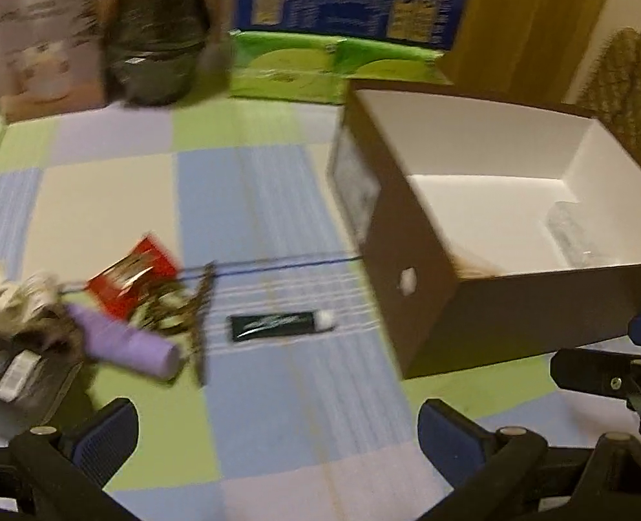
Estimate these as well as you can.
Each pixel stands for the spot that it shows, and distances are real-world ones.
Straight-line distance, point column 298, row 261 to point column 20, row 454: thirty-four centimetres.
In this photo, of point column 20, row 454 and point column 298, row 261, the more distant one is point column 298, row 261.
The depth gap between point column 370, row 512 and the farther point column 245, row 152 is twenty-three centimetres.
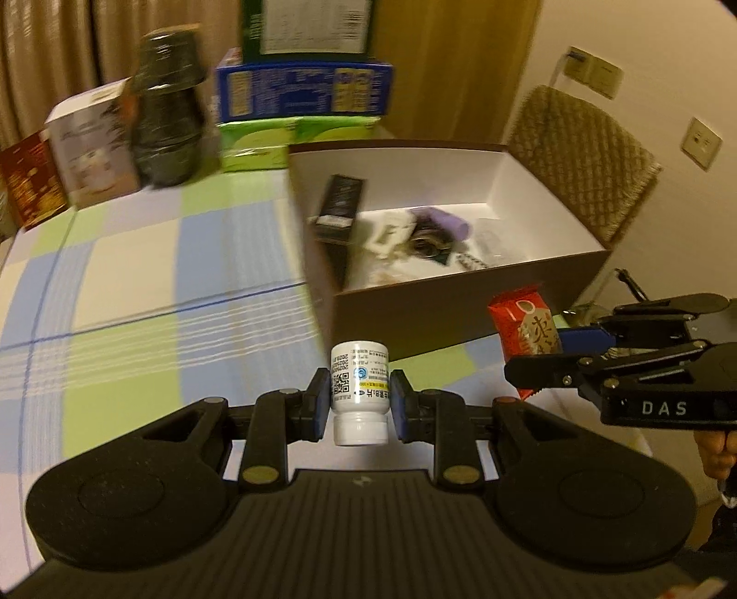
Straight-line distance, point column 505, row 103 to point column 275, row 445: one hundred seven centimetres.
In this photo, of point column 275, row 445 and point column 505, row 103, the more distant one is point column 505, row 103.
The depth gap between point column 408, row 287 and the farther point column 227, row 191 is twenty-four centimetres.
